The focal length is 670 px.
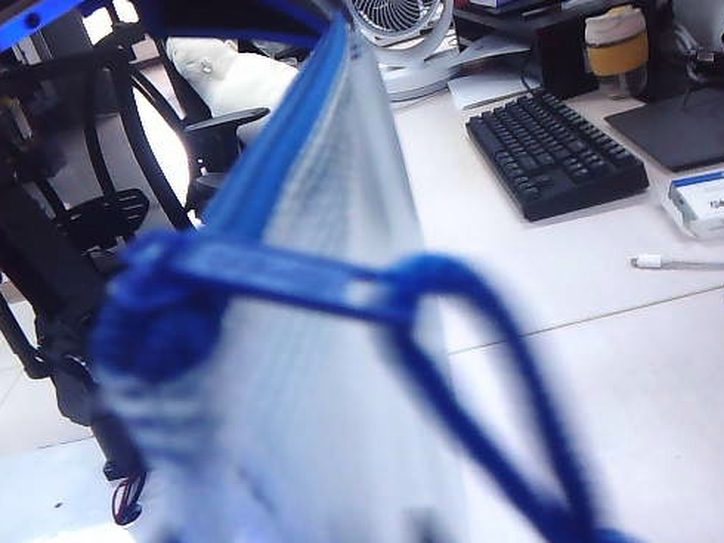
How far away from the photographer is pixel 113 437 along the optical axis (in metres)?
0.514

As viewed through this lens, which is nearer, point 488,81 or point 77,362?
point 77,362

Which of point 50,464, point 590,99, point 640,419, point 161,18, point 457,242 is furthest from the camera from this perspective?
point 590,99

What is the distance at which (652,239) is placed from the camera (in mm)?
642

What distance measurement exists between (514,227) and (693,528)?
1.362 feet

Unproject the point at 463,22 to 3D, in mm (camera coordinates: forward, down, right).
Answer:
(1427, -533, 217)

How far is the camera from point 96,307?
0.481m

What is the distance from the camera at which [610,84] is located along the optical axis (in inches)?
40.36

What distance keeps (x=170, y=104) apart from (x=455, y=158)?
4.662 ft

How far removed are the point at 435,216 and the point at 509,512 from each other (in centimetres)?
46.4

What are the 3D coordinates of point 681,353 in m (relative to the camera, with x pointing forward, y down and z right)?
(0.495, 0.060, 0.236)

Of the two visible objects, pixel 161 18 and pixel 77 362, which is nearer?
pixel 161 18

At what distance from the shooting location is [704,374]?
47.0cm

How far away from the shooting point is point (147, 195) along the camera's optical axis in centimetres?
181.8

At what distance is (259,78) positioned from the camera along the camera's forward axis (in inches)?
83.61

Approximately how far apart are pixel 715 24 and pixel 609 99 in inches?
6.82

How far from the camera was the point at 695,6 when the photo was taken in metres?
1.009

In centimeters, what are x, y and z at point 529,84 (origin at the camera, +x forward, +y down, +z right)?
(115.6, -32.4, 29.1)

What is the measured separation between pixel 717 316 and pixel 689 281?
0.186ft

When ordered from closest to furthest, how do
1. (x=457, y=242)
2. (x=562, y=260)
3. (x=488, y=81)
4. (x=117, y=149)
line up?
(x=562, y=260) → (x=457, y=242) → (x=488, y=81) → (x=117, y=149)

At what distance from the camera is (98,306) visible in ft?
1.583

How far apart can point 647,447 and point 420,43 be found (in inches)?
42.99

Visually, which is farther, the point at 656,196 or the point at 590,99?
the point at 590,99
